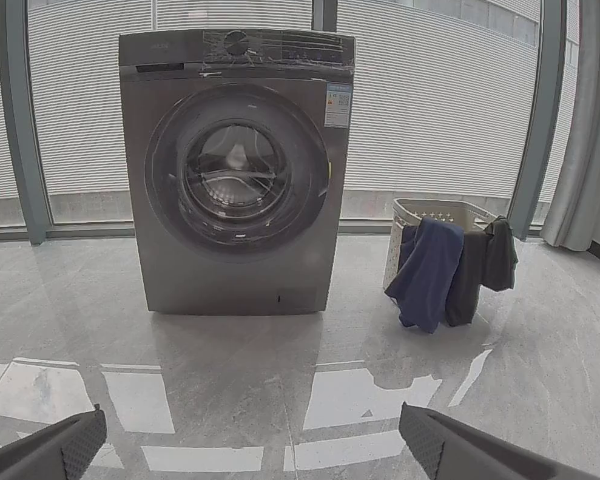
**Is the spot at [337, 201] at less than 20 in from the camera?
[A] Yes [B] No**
[B] No

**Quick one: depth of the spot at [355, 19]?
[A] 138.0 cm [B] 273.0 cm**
[A] 138.0 cm

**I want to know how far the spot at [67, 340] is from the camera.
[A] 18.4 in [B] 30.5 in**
[B] 30.5 in

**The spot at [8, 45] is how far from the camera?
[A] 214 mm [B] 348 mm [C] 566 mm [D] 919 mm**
[D] 919 mm

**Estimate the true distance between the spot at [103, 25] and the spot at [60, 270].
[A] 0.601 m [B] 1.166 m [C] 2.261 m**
[B] 1.166 m

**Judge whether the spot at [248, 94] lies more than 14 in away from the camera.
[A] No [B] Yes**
[B] Yes

